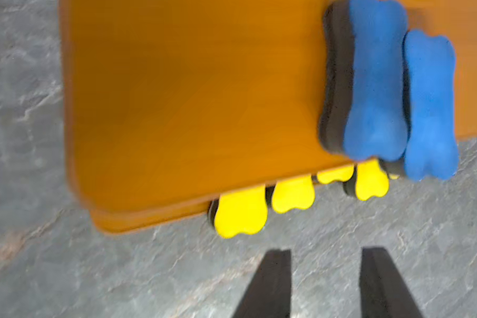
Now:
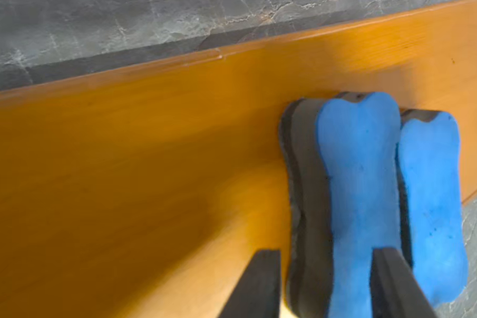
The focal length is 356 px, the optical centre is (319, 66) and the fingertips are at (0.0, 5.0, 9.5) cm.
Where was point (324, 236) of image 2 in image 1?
[347, 75]
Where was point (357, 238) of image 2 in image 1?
[370, 84]
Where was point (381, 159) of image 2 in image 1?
[392, 41]
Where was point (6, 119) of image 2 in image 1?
out of view
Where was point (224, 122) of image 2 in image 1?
[290, 0]
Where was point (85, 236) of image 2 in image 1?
[210, 29]
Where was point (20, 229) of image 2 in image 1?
[181, 11]
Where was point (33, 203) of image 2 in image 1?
[189, 0]
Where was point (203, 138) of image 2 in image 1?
[277, 4]
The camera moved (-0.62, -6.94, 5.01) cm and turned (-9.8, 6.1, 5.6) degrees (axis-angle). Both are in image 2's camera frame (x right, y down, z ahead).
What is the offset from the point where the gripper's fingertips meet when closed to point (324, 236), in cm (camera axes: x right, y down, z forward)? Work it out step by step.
Same point in image 1: (347, 75)
Lens distortion: small
Corrected for the turn = (347, 75) rotated by (9.8, -6.1, -5.6) degrees = (307, 13)
Disparity in y = 13 - 236 = -223 px
Pixels from centre = 13 - 66 = -53 px
Depth = (focal length · move down - pixels from centre · move ahead) / disparity = (356 · (-6.94) - (-53) · 5.01) / (-223) = (-2470.64 - (-265.53)) / (-223) = -2205.11 / (-223) = 9.9 cm
Right of the camera ≈ 0.1 cm
Down from the camera ≈ 4.4 cm
Offset = (right, down, depth) - fingertips = (0.1, 4.4, 9.9) - (0.0, 5.0, 9.5) = (0.1, -0.6, 0.4) cm
Between the fingers? maybe
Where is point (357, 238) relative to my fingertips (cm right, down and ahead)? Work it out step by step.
Same point in image 1: (370, 84)
Lens distortion: small
Corrected for the turn = (370, 84) rotated by (9.8, -6.1, -5.6) degrees = (330, 20)
Disparity in y = 20 - 238 = -218 px
Pixels from centre = 20 - 66 = -46 px
Depth = (focal length · move down - pixels from centre · move ahead) / disparity = (356 · (-6.94) - (-46) · 5.01) / (-218) = (-2470.64 - (-230.46)) / (-218) = -2240.18 / (-218) = 10.3 cm
Right of the camera ≈ 1.1 cm
Down from the camera ≈ 4.7 cm
Offset = (right, down, depth) - fingertips = (1.1, 4.7, 10.3) - (0.0, 5.0, 9.5) = (1.1, -0.3, 0.8) cm
Between the fingers? maybe
